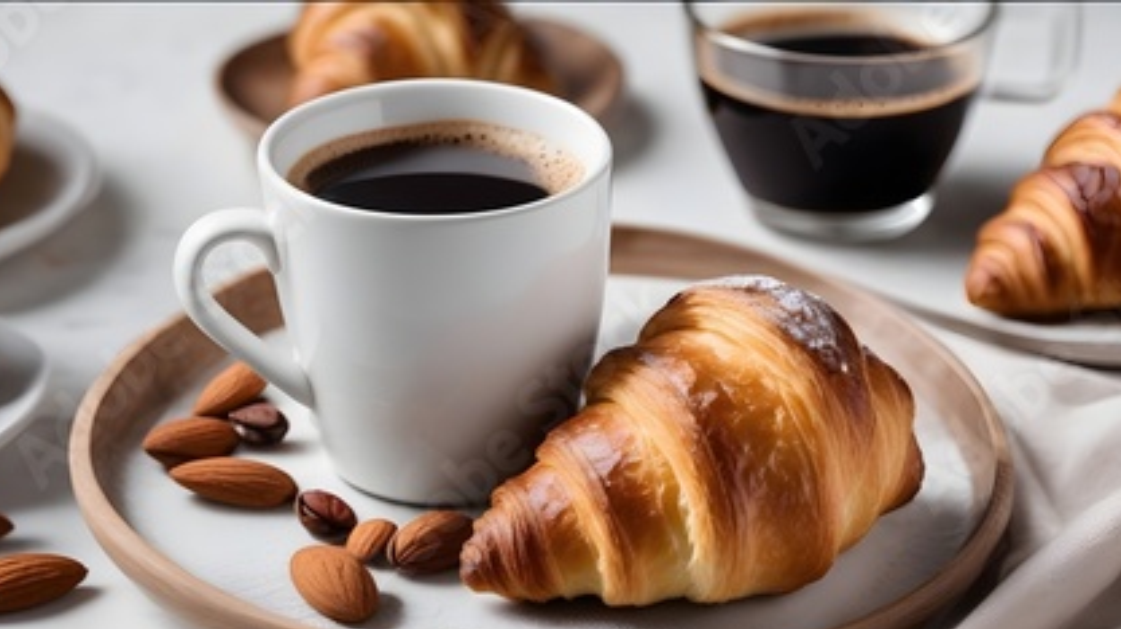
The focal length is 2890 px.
Width of the white ceramic mug greater than 5cm? yes
How far from the camera would you say the croissant at <708, 460> is? 59.6cm
In this picture, how far from the camera is the almond at <17, 584>? 63.8cm
